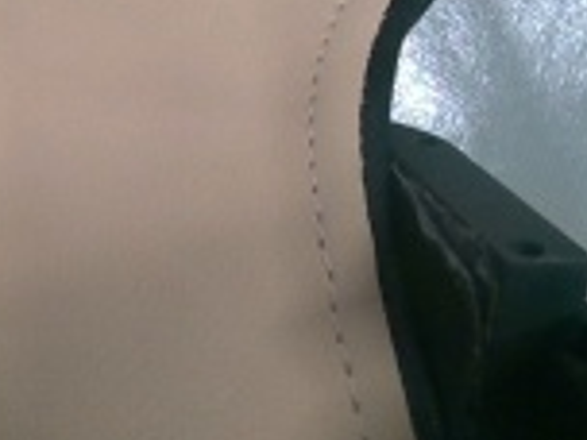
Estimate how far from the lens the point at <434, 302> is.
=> approximately 3.3 inches
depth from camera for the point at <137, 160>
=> approximately 3.3 inches
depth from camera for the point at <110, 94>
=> approximately 3.3 inches
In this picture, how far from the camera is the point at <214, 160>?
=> approximately 3.3 inches
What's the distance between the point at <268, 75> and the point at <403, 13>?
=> approximately 0.6 inches
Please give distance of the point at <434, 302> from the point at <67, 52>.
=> approximately 1.7 inches
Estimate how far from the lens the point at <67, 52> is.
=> approximately 3.3 inches
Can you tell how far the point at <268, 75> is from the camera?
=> approximately 3.4 inches
